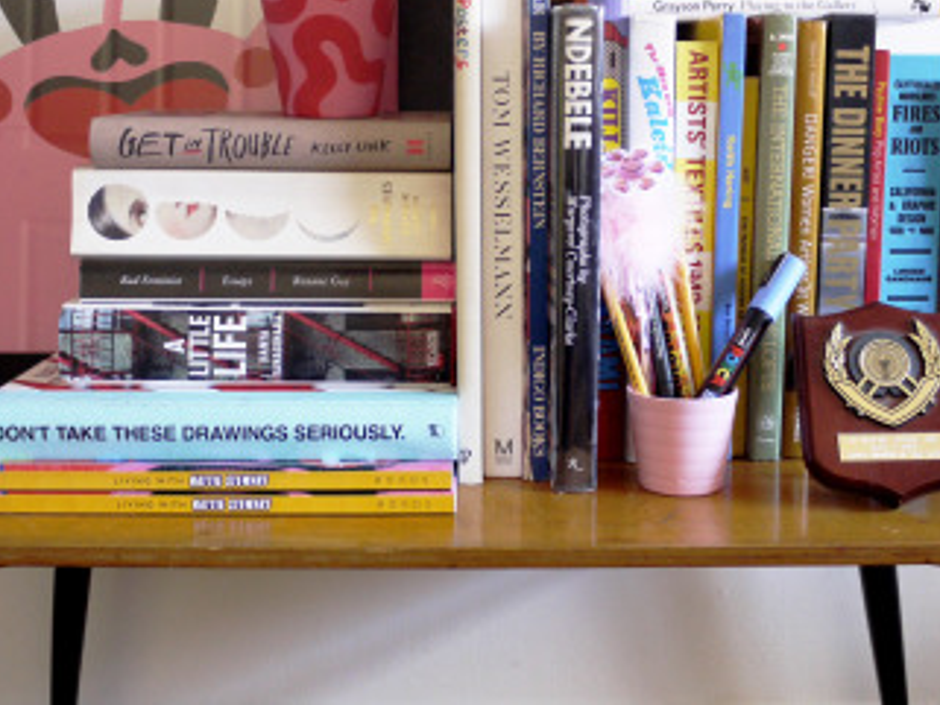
1. Give an estimate of the overall length of the black book located at (575, 244). A rough figure will do. Write numbers in words.
Ten inches.
